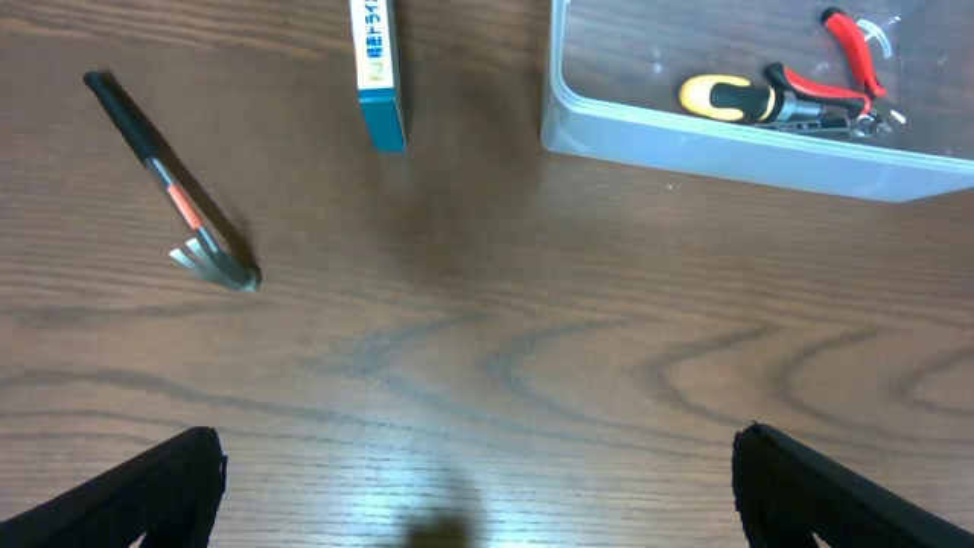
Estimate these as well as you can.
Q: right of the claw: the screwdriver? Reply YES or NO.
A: YES
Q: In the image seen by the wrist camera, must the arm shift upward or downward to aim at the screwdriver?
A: up
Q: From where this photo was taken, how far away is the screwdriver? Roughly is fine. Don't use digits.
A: three hundred forty-seven millimetres
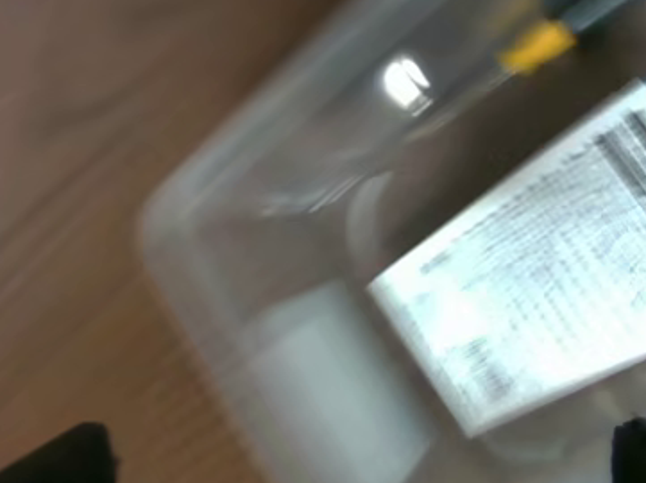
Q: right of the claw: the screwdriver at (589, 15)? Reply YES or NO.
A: YES
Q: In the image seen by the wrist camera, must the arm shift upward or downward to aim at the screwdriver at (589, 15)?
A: up
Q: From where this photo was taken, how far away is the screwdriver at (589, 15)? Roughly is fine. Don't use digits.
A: two hundred twenty-five millimetres
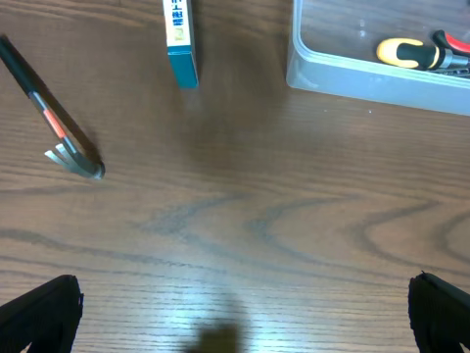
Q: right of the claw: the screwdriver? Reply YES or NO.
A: YES
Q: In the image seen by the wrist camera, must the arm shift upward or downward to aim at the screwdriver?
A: up
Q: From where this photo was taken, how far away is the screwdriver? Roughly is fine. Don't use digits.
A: three hundred forty-two millimetres
